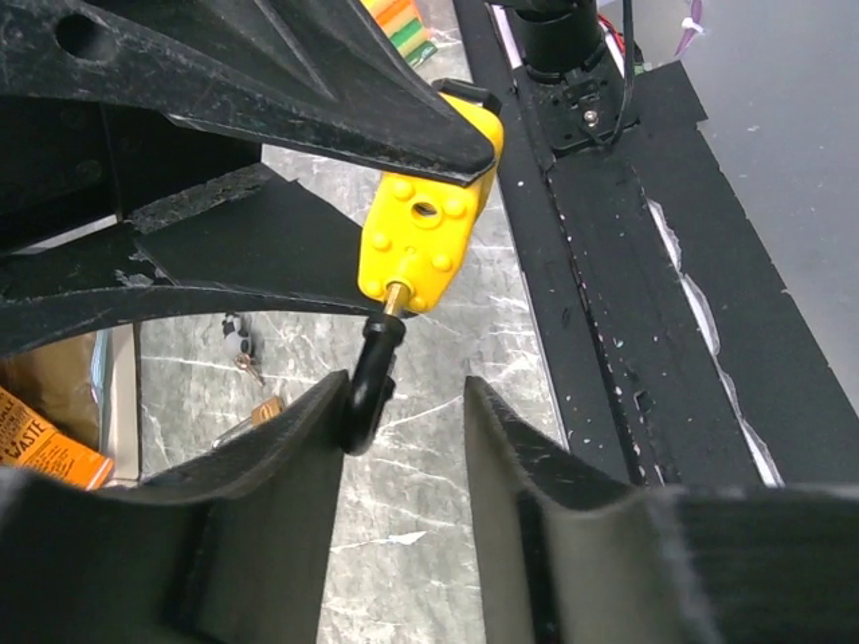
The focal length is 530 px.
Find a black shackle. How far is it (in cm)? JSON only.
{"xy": [372, 383], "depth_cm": 12.2}
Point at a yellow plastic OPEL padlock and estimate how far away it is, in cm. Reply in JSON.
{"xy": [423, 242], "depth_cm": 12.7}
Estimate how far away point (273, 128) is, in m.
0.102
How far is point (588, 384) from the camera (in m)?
0.350
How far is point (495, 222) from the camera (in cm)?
42.5
